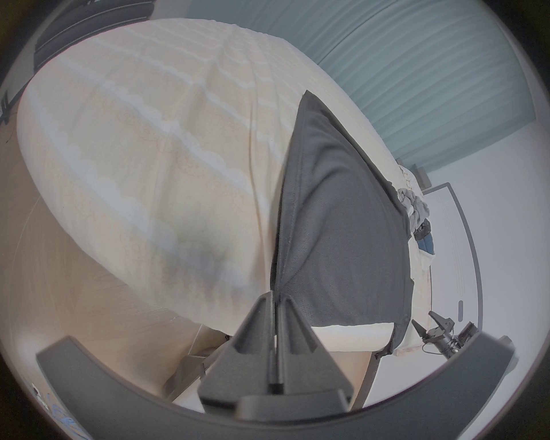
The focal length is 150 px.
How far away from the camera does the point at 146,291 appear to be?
80mm

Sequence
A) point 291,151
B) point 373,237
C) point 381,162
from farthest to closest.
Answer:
point 381,162
point 373,237
point 291,151

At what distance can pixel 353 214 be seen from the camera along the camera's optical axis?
0.717 ft

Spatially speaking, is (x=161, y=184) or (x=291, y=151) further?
(x=291, y=151)

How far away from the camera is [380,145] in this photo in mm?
766

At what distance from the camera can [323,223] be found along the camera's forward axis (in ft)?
0.565

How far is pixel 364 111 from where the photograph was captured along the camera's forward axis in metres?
1.139

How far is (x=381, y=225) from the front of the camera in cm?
28.0

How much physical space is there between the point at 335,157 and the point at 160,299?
0.965 ft

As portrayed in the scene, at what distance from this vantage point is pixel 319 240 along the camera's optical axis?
0.163 metres

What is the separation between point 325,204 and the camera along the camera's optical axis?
0.592ft

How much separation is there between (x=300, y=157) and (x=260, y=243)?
12.3cm

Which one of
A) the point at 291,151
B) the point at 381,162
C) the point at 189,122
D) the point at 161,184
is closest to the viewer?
the point at 161,184

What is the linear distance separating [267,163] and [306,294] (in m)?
0.138

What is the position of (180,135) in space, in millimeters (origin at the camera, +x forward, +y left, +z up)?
(109, 84, 76)

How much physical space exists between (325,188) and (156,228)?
0.614 feet

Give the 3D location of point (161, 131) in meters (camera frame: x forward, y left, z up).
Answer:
(0.100, 0.100, 0.079)

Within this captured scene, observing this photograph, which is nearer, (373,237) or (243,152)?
(243,152)

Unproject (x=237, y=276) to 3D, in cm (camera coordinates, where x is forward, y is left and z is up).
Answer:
(11.1, 2.9, -4.5)

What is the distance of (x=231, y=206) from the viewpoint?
12.3 centimetres

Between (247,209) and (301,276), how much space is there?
0.267 ft

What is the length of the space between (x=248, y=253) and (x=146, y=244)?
0.253ft

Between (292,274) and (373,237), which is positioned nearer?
(292,274)
